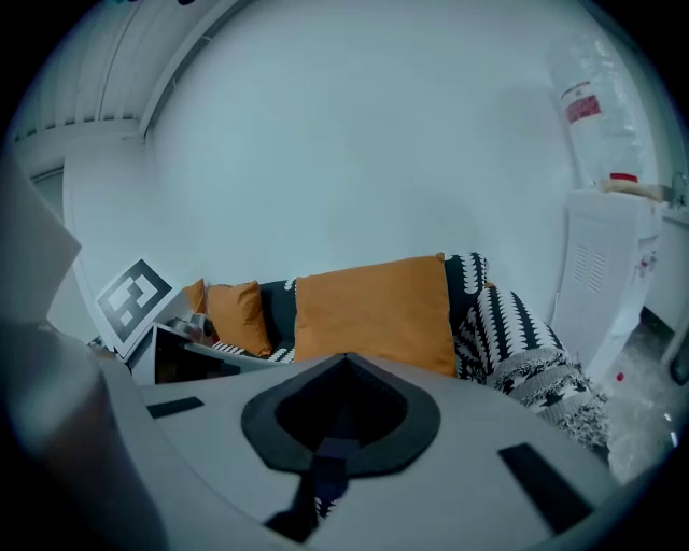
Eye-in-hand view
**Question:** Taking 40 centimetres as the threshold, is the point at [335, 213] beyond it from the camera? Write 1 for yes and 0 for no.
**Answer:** 1

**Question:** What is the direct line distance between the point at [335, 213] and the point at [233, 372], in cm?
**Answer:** Roughly 60.4 centimetres.

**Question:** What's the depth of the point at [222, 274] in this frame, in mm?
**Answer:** Roughly 974 millimetres.

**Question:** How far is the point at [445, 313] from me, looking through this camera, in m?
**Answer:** Roughly 0.388 metres.

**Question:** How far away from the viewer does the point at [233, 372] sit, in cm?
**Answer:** Roughly 8.8 centimetres.

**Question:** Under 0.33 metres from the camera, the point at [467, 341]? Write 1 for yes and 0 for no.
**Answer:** 0

